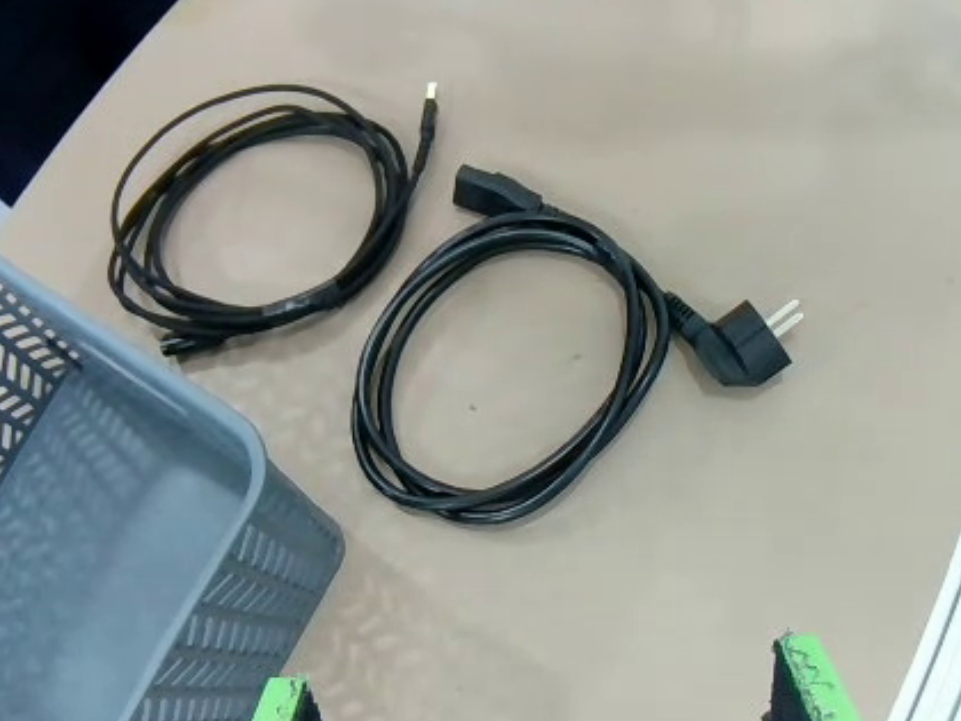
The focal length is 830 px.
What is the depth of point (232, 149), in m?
0.453
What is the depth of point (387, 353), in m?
0.402
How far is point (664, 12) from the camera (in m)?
0.467
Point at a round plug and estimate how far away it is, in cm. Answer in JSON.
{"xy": [740, 346], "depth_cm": 36.9}
